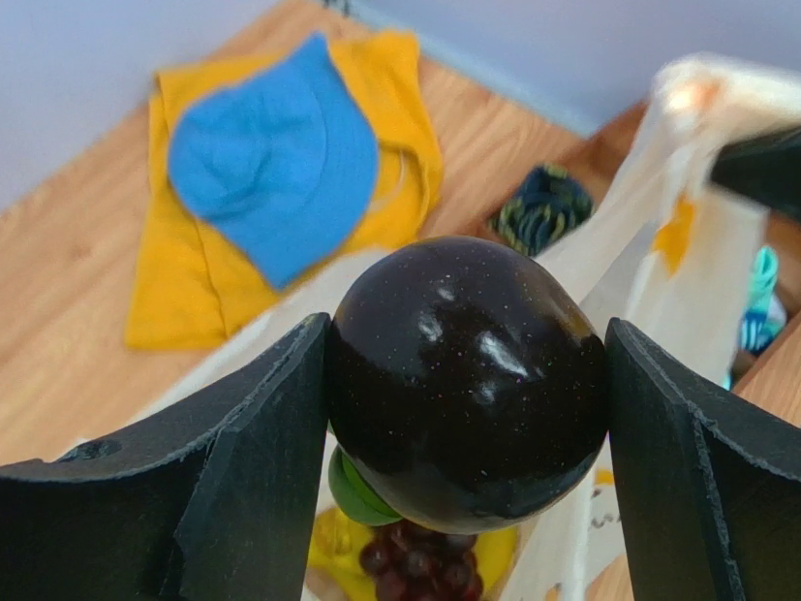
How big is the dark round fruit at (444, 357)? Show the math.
Physical size ≈ 6.1 cm
Edges: (373, 265), (554, 501)
Apparent size = √((554 − 373)² + (501 − 265)²) = 297 px
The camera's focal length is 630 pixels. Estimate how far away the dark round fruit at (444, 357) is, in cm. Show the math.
Distance = focal length × physical size ÷ apparent size = 630 × 6.1 ÷ 297 = 12.9 cm
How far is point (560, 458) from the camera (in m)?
0.122
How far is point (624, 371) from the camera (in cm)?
12.7
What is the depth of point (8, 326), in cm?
50.9
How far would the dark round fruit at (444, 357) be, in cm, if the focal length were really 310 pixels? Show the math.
Distance = focal length × physical size ÷ apparent size = 310 × 6.1 ÷ 297 = 6.4 cm
